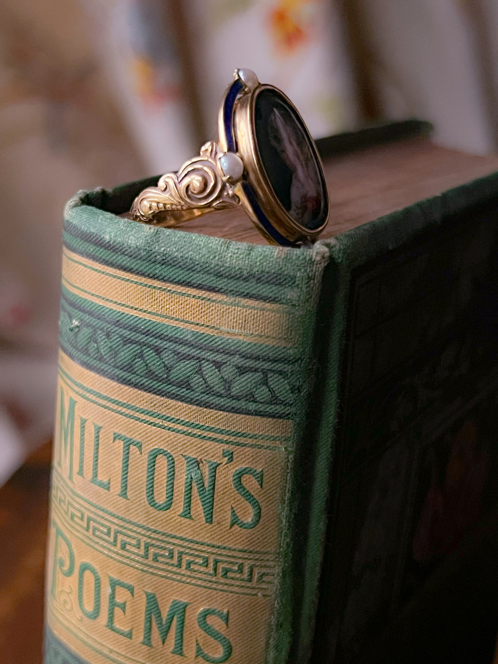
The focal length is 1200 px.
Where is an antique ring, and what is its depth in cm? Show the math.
Pixel: (249, 170)
Endpoints: (132, 206), (315, 149)
Size in pixels = √((315 − 132)² + (206 − 149)²) = 192 px
True size ≈ 2.3 cm
Depth = focal length × true size / size in pixels = 1200 × 2.3 / 192 = 14.4 cm
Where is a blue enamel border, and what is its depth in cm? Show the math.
Pixel: (246, 185)
Endpoints: (231, 85), (281, 246)
Size in pixels = √((281 − 231)² + (246 − 85)²) = 169 px
True size ≈ 2.0 cm
Depth = focal length × true size / size in pixels = 1200 × 2.0 / 169 = 14.2 cm
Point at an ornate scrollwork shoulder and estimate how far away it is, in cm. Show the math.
Pixel: (186, 191)
Endpoints: (133, 218), (221, 173)
Size in pixels = √((221 − 133)² + (218 − 173)²) = 99 px
True size ≈ 1.2 cm
Depth = focal length × true size / size in pixels = 1200 × 1.2 / 99 = 14.5 cm
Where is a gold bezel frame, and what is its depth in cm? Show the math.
Pixel: (258, 170)
Endpoints: (235, 72), (291, 243)
Size in pixels = √((291 − 235)² + (243 − 72)²) = 180 px
True size ≈ 2.1 cm
Depth = focal length × true size / size in pixels = 1200 × 2.1 / 180 = 14.0 cm
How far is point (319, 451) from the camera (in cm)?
14.1
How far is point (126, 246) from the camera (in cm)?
13.7
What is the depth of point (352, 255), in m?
0.137
